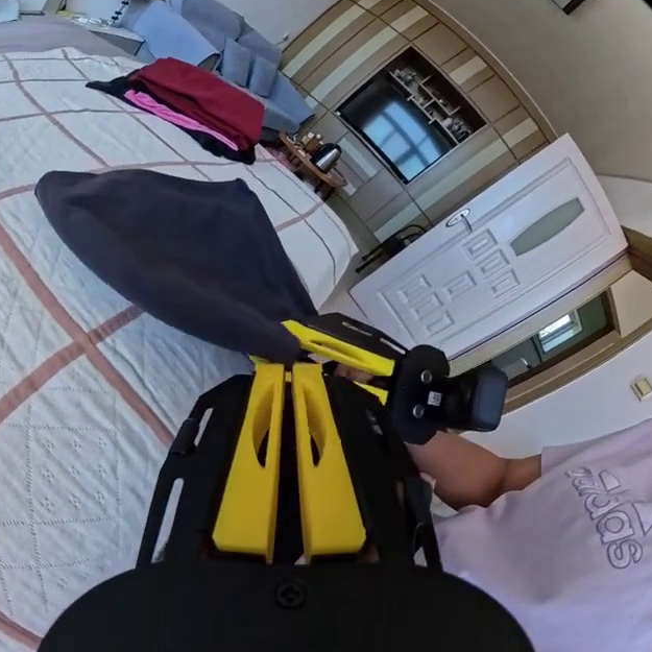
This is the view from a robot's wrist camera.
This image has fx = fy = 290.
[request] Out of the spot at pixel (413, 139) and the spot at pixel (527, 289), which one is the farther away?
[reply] the spot at pixel (413, 139)
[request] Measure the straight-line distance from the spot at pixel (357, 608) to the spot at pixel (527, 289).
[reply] 231.2 cm
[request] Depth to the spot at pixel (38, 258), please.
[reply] 16.0 cm
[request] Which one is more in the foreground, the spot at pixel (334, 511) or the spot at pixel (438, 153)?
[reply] the spot at pixel (334, 511)
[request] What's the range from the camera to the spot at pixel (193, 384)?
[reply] 23.1 cm
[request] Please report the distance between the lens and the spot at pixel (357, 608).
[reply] 3.8 cm
